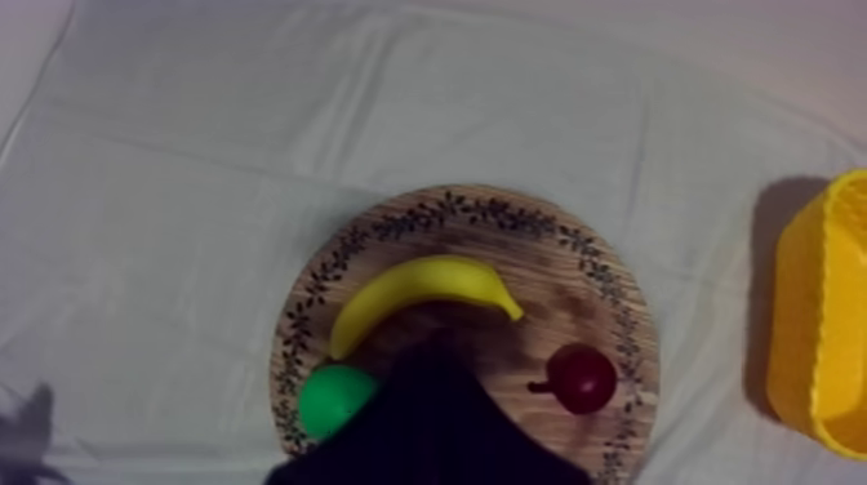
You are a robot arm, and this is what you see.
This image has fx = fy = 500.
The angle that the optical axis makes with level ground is 77°.
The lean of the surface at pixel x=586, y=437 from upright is 77°.
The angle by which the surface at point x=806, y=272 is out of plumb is 10°.
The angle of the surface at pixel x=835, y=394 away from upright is 89°.
